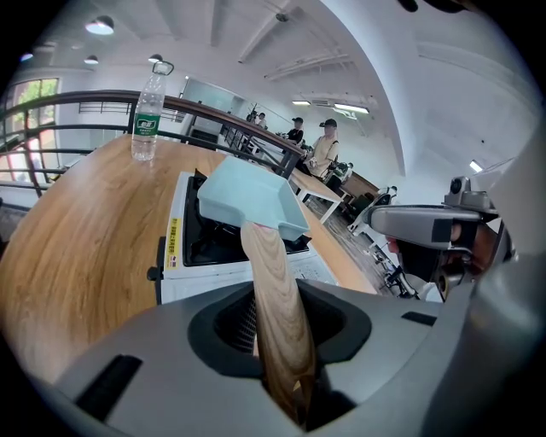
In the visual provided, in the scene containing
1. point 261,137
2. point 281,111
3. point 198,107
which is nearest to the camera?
point 198,107

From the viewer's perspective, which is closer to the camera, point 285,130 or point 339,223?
point 339,223

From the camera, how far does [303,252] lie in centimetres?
22.9

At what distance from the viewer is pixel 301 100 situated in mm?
4090

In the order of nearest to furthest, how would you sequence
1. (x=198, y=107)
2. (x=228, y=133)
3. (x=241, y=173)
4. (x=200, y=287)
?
1. (x=200, y=287)
2. (x=241, y=173)
3. (x=198, y=107)
4. (x=228, y=133)

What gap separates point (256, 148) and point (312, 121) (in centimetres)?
402.4

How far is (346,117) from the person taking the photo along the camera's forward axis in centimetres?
361.5

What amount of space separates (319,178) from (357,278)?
186.4 cm

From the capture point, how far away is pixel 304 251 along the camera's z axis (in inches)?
9.13

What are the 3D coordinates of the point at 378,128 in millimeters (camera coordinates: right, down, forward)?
(3191, -2722, 2807)

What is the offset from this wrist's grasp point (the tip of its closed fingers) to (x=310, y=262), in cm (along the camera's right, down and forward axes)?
(5.6, 2.7, 10.7)

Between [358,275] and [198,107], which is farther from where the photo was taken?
[198,107]

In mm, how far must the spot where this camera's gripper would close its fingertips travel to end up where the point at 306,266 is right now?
110

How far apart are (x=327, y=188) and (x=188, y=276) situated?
1890 millimetres

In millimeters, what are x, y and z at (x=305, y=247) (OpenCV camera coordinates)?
(62, 59, 240)

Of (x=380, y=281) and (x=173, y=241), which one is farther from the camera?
(x=380, y=281)

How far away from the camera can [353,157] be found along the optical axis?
3691 mm

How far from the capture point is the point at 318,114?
4283 mm

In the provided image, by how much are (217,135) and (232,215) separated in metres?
6.665

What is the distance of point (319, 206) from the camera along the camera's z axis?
11.335 ft

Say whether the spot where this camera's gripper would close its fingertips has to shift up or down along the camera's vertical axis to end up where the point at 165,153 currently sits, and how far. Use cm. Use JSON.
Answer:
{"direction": "up", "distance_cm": 33.0}

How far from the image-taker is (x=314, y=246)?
419mm

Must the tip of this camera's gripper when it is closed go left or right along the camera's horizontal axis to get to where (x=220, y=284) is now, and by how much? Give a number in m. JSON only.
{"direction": "left", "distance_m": 0.065}

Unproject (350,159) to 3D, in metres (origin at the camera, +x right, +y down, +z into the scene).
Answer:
(2.594, -1.982, 3.782)

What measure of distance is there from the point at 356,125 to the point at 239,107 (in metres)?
5.341

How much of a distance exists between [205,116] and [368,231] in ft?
14.068

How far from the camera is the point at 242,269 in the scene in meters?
0.150
